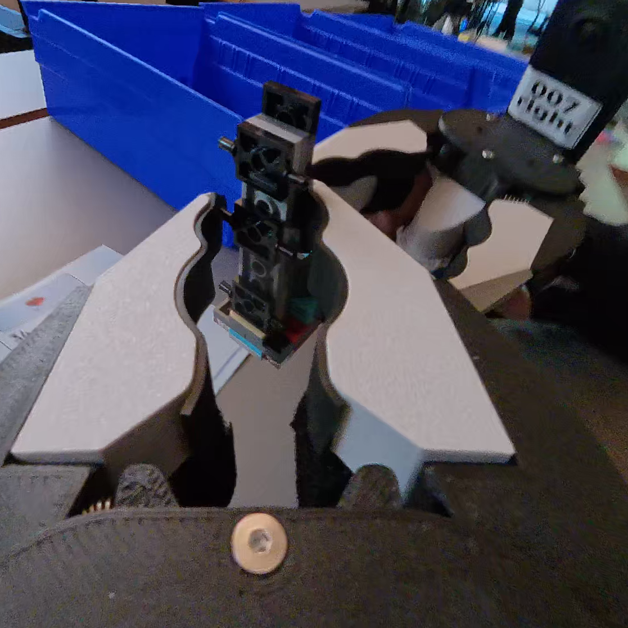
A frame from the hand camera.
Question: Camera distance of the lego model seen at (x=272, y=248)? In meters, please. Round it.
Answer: Roughly 0.13 m

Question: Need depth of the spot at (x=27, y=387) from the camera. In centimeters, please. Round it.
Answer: Roughly 7 cm

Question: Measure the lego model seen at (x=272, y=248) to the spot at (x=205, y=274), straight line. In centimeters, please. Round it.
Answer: Roughly 3 cm

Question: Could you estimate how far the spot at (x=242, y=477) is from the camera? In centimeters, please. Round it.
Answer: Roughly 21 cm

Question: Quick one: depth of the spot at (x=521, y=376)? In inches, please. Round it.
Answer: Roughly 3 in

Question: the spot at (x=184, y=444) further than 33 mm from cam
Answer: Yes

